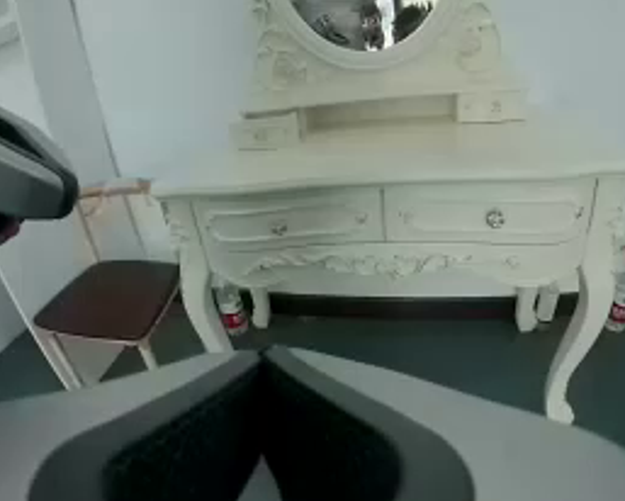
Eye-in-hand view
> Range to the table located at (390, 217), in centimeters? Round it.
Roughly 69 cm from the viewpoint.
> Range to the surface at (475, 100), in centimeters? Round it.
Roughly 79 cm from the viewpoint.
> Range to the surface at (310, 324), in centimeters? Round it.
Roughly 142 cm from the viewpoint.
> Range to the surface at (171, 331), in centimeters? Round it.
Roughly 148 cm from the viewpoint.
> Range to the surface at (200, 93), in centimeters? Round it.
Roughly 106 cm from the viewpoint.
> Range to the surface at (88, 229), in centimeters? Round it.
Roughly 110 cm from the viewpoint.
